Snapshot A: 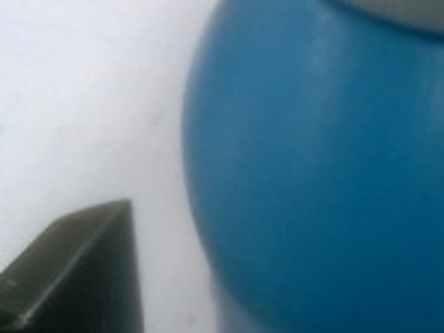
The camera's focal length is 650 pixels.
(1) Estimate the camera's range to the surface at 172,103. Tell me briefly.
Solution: About 33.0 cm from the camera.
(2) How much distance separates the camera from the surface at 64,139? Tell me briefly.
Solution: Close to 31.1 cm.
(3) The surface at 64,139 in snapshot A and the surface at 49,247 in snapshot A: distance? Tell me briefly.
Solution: Looks like 22.9 cm.
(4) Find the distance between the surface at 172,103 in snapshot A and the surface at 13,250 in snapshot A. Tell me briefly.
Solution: It comes to 10.9 cm.
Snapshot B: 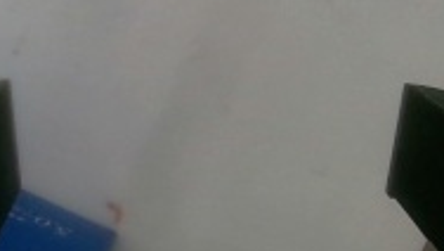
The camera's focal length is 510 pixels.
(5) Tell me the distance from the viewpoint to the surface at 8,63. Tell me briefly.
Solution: The surface at 8,63 sits about 24.3 cm away.
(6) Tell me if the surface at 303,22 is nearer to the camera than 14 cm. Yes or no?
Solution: no
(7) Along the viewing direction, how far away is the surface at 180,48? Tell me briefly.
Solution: Looks like 24.7 cm.
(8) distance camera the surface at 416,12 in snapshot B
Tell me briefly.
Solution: It's about 25.1 cm away.
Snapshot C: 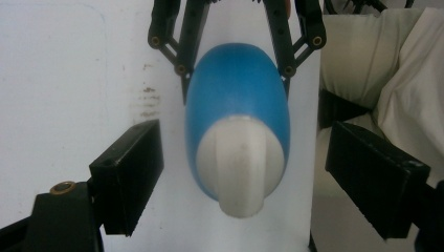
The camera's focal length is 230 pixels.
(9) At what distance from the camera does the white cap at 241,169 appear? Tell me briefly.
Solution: 8.6 cm, roughly.
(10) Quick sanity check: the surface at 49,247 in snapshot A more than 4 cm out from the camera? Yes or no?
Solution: yes
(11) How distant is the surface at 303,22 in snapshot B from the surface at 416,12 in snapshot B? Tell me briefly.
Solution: roughly 5.3 cm
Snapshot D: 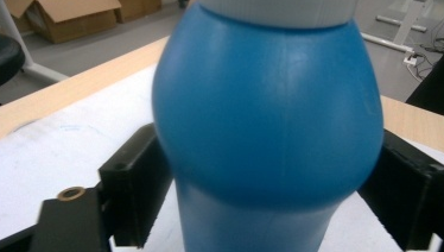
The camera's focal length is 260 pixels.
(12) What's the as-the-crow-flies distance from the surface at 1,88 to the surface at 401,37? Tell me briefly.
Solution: Estimated: 305.2 cm.
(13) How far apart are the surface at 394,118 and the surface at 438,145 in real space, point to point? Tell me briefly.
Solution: Estimated: 6.2 cm.
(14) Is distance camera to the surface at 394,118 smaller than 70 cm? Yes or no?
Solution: yes
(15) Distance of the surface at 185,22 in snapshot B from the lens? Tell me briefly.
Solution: The depth is 24.5 cm.
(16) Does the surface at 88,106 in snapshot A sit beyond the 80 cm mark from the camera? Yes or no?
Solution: no
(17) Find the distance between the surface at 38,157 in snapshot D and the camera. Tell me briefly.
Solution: Looks like 24.8 cm.
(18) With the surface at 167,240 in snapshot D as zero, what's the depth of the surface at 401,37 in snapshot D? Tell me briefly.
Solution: The surface at 401,37 in snapshot D sits 209.4 cm further back.
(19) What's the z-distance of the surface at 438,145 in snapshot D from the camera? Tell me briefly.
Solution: 31.2 cm from the camera.
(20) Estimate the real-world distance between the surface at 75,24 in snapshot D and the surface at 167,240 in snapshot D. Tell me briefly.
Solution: Straight line: 222.8 cm.
